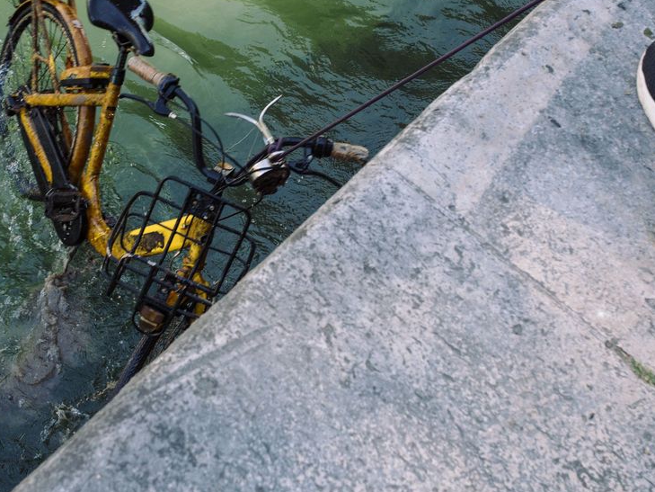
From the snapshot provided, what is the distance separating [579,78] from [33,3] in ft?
8.02

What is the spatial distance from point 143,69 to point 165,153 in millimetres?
1552

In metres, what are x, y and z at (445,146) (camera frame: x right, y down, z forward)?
(0.42, -0.36, 2.94)

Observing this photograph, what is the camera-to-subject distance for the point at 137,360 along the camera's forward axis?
2.83 metres

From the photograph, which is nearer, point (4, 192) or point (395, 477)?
point (395, 477)

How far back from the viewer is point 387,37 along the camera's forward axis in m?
5.03

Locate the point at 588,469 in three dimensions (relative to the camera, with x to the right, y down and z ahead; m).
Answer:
(0.73, 0.62, 2.38)

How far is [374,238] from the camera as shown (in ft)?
8.68

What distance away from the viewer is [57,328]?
346 cm

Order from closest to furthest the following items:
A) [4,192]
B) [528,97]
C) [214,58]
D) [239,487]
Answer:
[239,487] < [528,97] < [4,192] < [214,58]

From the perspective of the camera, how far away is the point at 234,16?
4.93 meters

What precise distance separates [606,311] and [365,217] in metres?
0.84

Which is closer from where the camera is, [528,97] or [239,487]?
[239,487]

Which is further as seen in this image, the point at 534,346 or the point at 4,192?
the point at 4,192

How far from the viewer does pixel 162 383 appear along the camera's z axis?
2196 mm

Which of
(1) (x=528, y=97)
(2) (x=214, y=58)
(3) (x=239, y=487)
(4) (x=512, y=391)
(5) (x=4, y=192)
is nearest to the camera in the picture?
(3) (x=239, y=487)

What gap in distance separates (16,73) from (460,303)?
2.81 meters

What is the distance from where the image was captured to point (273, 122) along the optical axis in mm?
4453

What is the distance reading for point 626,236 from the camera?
2.92 metres

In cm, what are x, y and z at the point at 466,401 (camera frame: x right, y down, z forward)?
(40, 45, 241)

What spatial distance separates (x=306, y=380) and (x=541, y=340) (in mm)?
780

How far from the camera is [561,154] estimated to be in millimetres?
3058

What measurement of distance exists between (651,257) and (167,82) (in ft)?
5.79
